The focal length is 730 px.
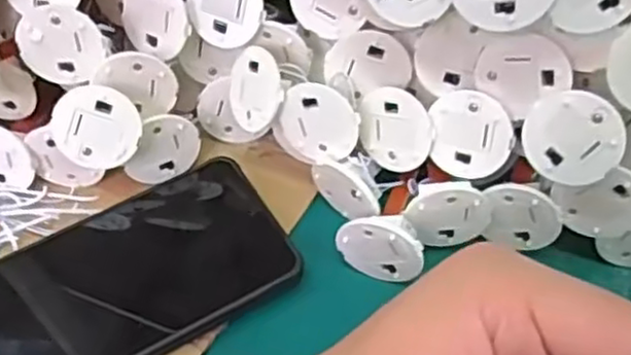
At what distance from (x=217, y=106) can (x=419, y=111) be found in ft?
0.350

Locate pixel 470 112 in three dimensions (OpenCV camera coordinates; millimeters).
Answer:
(67, -28, 313)

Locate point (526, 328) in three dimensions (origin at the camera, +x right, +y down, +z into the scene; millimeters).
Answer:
(46, 33, 160)

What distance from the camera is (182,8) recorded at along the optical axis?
33.8cm

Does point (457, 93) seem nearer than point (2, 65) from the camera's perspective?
Yes

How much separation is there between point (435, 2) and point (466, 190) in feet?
0.270

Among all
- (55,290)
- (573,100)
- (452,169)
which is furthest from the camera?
(55,290)

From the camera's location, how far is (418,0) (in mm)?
286

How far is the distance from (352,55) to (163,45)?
0.302ft

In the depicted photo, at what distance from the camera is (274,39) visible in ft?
1.123

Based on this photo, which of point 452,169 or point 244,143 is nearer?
point 452,169

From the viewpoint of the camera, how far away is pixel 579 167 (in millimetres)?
296

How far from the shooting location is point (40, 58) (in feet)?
1.087

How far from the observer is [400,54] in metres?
0.329

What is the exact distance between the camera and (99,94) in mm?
322

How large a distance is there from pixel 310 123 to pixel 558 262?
0.430 ft

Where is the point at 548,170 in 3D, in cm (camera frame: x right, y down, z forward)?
(9.6, -0.3, 30.3)

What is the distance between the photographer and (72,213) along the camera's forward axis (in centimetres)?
34.4

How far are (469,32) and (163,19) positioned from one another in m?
0.141

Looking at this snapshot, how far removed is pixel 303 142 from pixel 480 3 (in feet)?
0.344

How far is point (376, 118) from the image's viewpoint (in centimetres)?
33.4

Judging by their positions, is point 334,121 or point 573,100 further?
point 334,121

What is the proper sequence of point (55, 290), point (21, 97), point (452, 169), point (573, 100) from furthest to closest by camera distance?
point (55, 290), point (21, 97), point (452, 169), point (573, 100)
